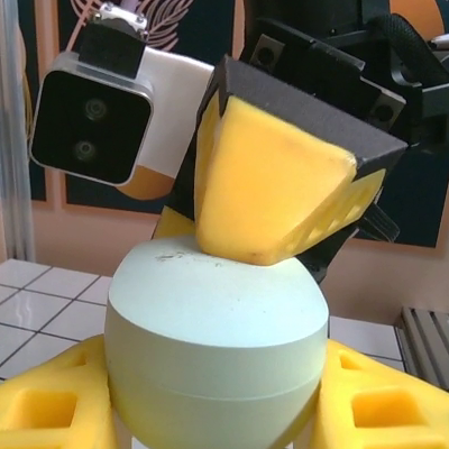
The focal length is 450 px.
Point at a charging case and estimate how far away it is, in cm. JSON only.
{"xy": [216, 341], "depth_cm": 6.3}
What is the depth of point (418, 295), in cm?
73.6
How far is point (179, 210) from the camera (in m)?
0.164
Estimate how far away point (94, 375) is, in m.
0.071
